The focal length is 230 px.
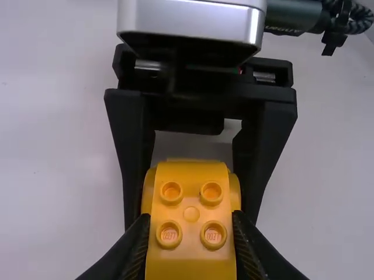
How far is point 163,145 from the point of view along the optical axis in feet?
0.601

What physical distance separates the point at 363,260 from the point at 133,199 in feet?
0.479

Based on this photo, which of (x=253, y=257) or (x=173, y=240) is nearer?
(x=253, y=257)

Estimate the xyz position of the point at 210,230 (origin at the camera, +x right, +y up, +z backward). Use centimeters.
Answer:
(0.7, -3.5, -8.9)

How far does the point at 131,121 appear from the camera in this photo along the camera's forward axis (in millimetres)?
109

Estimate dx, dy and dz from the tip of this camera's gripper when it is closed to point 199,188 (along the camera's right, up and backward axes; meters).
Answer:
(0.003, 0.015, -0.003)

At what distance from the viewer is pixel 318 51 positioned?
0.948 feet

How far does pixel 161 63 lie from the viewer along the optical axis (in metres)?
0.112

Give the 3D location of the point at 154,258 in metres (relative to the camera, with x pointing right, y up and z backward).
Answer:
(-0.014, -0.042, -0.082)

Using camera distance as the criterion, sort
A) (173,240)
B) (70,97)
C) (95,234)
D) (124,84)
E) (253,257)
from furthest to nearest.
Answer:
(70,97) → (95,234) → (124,84) → (173,240) → (253,257)

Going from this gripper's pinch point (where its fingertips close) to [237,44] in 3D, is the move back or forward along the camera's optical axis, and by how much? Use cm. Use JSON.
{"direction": "back", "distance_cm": 3.3}

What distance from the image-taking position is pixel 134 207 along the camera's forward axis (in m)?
0.118

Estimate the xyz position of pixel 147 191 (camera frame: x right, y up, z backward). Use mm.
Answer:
(-20, -22, -101)

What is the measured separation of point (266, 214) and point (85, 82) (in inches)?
7.92

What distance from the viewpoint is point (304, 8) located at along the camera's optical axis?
0.226 ft

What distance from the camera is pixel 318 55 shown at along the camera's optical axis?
28.3 centimetres

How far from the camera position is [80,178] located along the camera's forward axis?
16.1 cm

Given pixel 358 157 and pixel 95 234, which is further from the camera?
pixel 358 157

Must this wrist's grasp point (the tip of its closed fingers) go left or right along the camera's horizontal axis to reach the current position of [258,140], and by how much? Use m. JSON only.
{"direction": "right", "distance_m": 0.032}

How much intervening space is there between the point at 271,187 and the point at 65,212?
14.2 centimetres

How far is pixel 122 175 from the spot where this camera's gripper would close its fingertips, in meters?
0.045

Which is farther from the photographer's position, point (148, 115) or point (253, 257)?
point (148, 115)

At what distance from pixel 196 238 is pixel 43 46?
0.278 meters

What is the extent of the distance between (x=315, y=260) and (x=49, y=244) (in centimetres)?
16.1

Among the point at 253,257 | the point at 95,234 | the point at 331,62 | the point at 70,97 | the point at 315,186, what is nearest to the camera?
the point at 253,257

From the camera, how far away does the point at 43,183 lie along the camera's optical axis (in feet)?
0.512

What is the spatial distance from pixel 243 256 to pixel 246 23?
69mm
